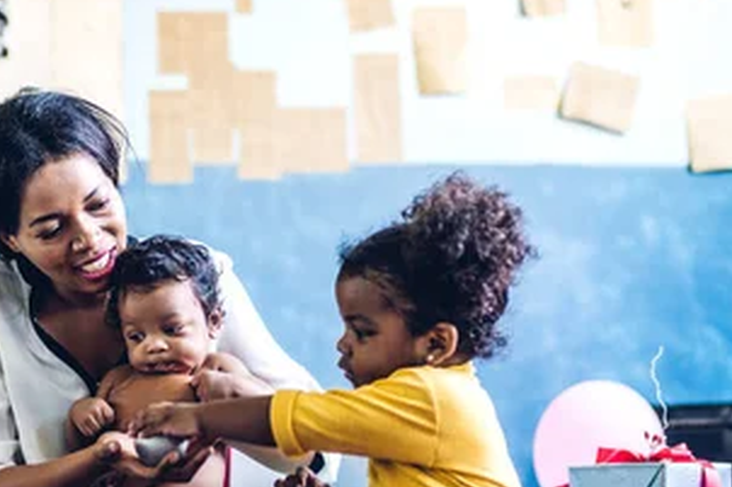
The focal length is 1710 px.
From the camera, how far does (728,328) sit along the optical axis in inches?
123

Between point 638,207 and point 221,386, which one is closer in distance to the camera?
point 221,386

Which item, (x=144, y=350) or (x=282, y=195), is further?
(x=282, y=195)

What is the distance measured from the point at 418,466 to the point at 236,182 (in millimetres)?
1370

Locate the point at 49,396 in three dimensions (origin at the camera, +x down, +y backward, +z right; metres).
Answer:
(0.17, -1.91, -0.36)

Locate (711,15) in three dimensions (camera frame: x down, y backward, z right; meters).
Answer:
(-0.41, -3.16, 0.62)

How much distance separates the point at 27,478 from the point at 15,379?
0.52ft

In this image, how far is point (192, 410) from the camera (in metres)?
1.65

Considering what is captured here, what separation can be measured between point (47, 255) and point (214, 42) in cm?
118

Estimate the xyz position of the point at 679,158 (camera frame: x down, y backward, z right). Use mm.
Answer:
(-151, -3118, 560)

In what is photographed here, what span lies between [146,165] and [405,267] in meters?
1.33

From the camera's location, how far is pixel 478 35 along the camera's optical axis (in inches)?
121

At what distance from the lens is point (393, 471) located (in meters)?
1.69

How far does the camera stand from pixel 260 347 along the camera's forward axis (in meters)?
1.95

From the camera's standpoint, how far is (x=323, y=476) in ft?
6.14

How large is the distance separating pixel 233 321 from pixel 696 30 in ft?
4.90

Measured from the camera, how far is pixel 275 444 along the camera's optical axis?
5.46 ft

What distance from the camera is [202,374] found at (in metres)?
1.79

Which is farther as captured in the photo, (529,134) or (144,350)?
(529,134)

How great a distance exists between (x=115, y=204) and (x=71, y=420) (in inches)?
9.7

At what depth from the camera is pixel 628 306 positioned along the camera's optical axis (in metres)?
3.09
